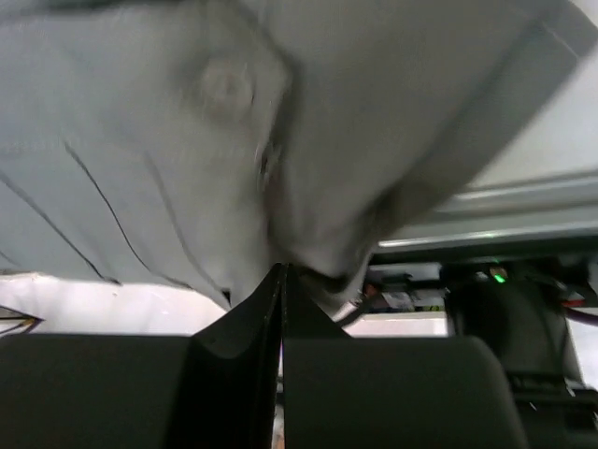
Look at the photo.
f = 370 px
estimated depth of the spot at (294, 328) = 8 centimeters
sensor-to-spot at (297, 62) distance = 12 centimeters
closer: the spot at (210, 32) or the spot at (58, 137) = The spot at (210, 32)
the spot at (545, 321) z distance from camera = 18 centimeters
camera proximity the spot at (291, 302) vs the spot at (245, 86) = The spot at (291, 302)
